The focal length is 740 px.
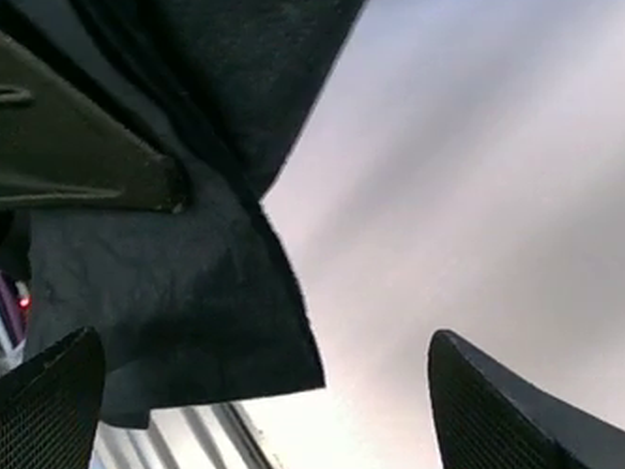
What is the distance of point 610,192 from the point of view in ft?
1.218

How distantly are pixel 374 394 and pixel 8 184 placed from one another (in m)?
0.278

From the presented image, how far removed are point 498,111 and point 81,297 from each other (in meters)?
0.305

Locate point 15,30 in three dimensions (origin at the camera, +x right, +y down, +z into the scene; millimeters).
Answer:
(-56, -38, 137)

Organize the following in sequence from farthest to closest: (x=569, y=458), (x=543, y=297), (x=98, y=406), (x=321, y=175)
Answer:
1. (x=321, y=175)
2. (x=543, y=297)
3. (x=98, y=406)
4. (x=569, y=458)

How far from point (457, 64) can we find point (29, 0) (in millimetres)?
339

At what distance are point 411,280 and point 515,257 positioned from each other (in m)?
0.057

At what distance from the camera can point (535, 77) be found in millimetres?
410

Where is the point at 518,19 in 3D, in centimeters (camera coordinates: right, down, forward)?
(11.7, -12.2, 42.6)

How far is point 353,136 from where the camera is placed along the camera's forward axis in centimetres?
45.6

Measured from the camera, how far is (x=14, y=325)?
0.556 metres

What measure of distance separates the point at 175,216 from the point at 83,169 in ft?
0.070

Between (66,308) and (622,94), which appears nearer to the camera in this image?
(66,308)

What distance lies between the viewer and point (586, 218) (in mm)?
373

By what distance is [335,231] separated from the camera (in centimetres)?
44.2

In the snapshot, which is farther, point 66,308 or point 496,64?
point 496,64

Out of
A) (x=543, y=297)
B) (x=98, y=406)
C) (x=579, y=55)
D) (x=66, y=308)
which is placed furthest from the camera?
(x=579, y=55)

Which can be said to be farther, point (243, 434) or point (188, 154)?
point (243, 434)

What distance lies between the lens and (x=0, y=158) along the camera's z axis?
0.157 m

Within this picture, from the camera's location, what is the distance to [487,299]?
1.263ft

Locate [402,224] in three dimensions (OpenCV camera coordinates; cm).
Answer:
(5.1, -0.6, 42.2)

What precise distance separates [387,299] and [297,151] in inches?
4.73

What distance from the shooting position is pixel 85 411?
0.135 metres
